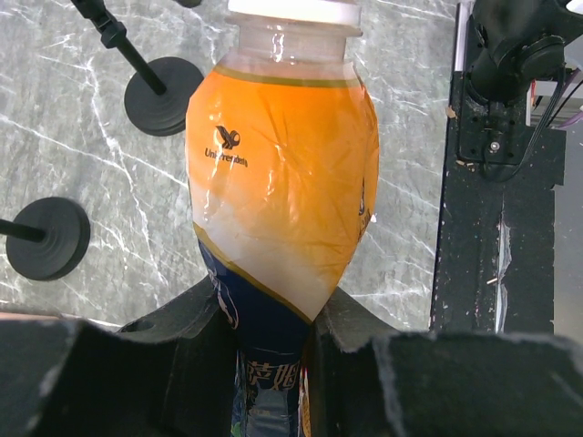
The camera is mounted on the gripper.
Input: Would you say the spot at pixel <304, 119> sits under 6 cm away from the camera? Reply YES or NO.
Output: NO.
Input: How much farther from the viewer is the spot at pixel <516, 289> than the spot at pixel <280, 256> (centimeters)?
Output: 29.0 cm.
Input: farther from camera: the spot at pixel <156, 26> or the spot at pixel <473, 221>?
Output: The spot at pixel <156, 26>.
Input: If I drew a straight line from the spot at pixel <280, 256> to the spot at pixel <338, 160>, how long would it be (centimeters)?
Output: 2.4 cm.
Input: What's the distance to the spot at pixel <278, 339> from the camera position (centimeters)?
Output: 9.0 cm.
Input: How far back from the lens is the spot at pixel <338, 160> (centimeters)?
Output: 7.8 cm.
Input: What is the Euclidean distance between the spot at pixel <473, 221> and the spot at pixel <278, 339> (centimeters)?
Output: 36.7 cm.
